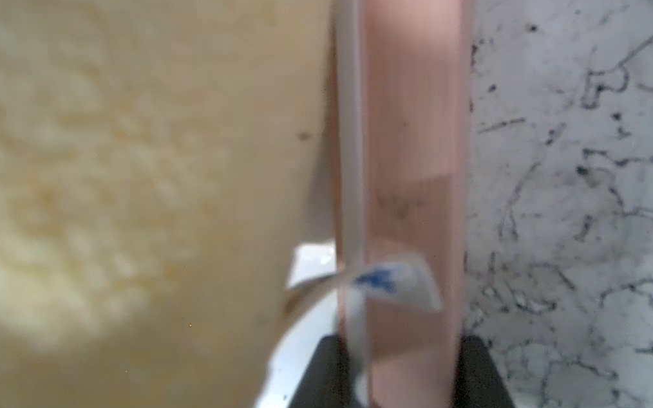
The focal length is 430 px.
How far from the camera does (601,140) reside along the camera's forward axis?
0.239ft

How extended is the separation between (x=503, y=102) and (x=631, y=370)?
5.9 centimetres

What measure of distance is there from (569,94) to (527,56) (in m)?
0.01

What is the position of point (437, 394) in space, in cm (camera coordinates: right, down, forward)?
(2.2, 3.3, 8.6)

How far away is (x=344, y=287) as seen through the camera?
8.5 centimetres

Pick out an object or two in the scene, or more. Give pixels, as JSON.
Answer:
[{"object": "cloth", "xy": [67, 46]}]

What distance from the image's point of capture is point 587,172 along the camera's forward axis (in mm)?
76

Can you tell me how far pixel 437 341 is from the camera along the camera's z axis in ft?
0.27

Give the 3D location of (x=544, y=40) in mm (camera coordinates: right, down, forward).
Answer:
(40, -28, 70)

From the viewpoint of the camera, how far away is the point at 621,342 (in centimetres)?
8.5

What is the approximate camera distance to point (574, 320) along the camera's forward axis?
8.7cm

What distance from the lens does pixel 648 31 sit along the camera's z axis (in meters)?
0.06

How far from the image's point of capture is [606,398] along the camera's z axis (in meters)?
0.09

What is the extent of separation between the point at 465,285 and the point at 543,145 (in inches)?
1.30
